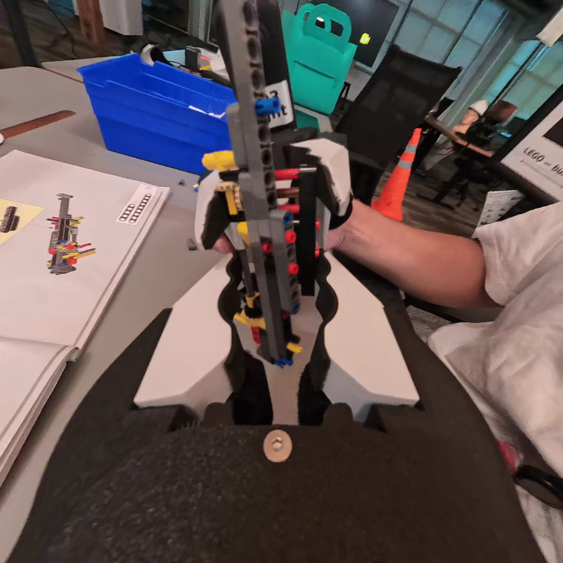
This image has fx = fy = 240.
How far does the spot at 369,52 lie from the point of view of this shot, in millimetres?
around 4714 millimetres
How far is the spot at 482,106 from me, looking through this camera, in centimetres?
around 276.2 centimetres
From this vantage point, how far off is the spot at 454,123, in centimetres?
around 499.3 centimetres
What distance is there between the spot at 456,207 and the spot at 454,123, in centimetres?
around 322.2 centimetres
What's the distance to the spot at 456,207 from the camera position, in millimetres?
around 3191 millimetres
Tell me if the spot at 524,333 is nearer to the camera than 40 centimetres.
yes
